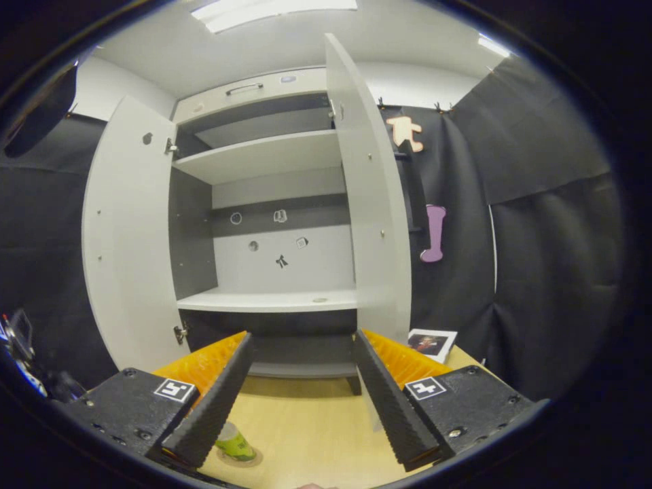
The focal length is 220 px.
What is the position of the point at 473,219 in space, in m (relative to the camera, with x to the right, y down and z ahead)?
(0.733, -0.141, 0.893)

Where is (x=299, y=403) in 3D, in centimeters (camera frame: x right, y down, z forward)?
(-5.4, 48.4, 43.6)

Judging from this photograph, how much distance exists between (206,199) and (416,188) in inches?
28.23

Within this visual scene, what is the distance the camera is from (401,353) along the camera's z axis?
0.11m

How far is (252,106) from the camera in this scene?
468 mm

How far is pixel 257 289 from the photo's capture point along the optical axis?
74.5cm

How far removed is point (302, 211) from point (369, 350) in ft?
2.16

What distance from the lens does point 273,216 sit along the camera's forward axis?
0.74 m

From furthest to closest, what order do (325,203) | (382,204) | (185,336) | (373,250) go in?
(325,203) > (185,336) > (373,250) > (382,204)

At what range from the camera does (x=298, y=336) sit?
0.71 metres

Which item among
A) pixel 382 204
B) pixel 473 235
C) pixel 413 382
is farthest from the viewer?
pixel 473 235

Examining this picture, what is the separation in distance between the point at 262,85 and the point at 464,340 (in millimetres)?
1569

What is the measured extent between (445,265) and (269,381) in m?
0.92

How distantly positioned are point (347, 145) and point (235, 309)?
0.46 meters

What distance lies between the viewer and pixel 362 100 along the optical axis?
199 mm

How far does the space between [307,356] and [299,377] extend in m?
0.10

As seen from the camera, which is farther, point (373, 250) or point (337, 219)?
point (337, 219)

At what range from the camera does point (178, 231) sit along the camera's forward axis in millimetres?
515

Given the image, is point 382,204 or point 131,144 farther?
point 131,144

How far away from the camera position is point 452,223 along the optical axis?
90.9 cm

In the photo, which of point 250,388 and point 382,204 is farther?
point 250,388

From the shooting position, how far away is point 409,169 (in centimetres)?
22.7

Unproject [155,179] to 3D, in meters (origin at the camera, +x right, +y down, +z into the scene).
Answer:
(-0.416, -0.191, 0.397)
